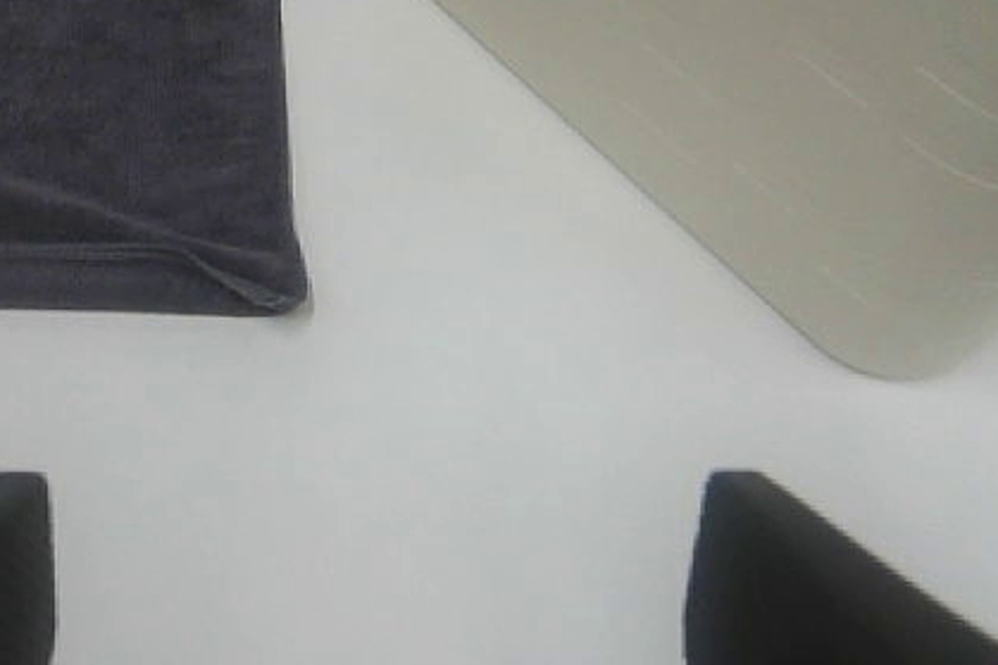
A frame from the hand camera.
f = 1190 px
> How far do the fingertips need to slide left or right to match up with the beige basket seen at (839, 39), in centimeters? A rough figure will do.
It's 14 cm to the right.
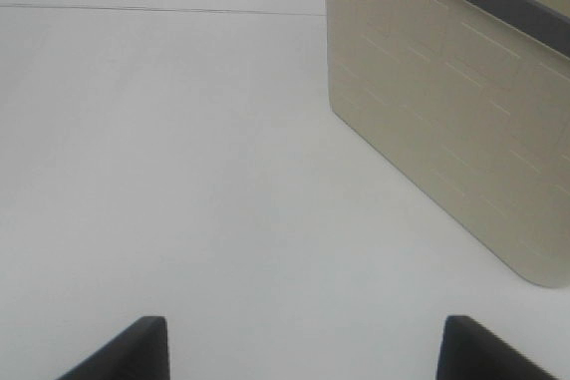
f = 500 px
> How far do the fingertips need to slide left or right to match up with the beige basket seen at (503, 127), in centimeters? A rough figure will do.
It's 14 cm to the right.
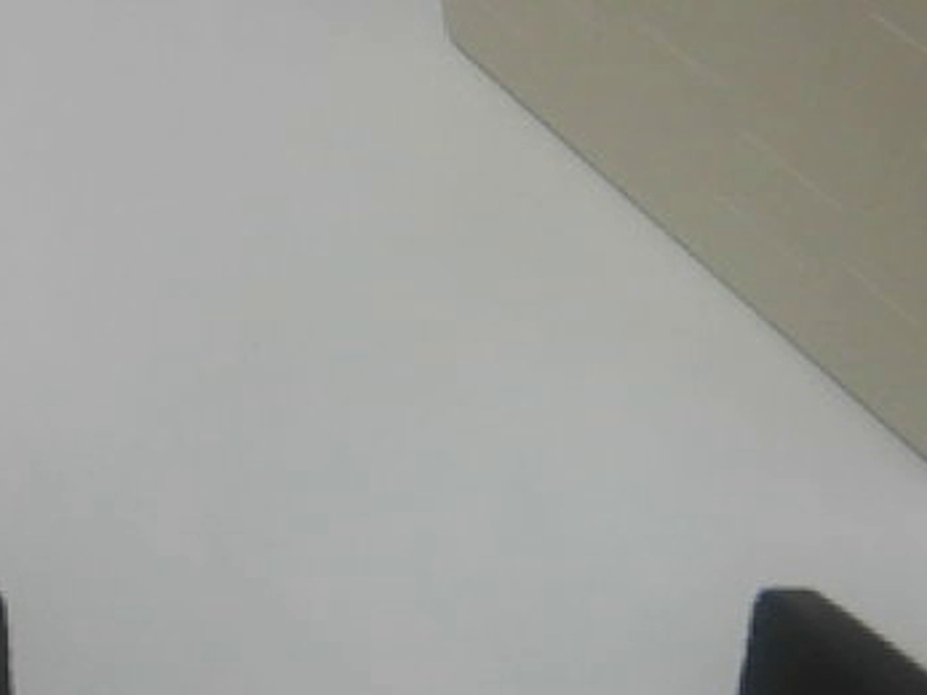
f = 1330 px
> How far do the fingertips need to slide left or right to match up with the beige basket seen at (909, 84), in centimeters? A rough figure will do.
It's 14 cm to the right.
